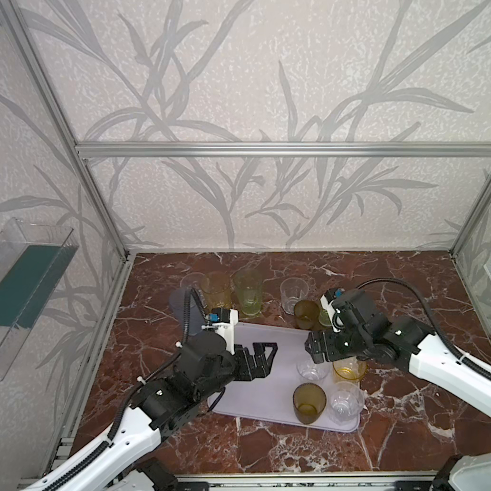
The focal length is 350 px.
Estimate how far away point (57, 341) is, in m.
0.924
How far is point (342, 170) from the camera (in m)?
1.047
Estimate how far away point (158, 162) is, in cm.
101.8
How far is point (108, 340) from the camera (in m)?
1.017
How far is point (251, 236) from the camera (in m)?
1.241
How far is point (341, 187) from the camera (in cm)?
109.5
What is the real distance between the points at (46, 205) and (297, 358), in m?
0.742
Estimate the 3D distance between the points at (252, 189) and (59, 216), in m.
0.544
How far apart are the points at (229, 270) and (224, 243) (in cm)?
12.8
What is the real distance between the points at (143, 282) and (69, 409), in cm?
42.2
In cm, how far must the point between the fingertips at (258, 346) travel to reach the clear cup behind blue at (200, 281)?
37.0
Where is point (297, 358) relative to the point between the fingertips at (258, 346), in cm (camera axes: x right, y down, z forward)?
9.3, 5.1, 11.6
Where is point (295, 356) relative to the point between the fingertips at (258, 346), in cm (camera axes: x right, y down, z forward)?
8.8, 4.6, 12.2
